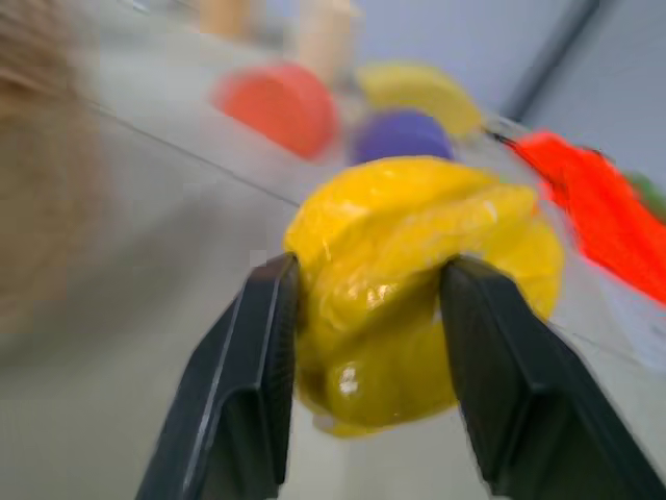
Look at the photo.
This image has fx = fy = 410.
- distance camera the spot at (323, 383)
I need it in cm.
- 9.3 centimeters.
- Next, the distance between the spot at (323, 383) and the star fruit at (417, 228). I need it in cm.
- 4.1 centimeters.
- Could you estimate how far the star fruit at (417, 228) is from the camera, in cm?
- 9.0 centimeters.
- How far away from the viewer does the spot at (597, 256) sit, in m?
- 0.378 meters.
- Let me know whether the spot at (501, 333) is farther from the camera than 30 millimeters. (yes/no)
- Yes.
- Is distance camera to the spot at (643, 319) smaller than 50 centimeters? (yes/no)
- Yes.
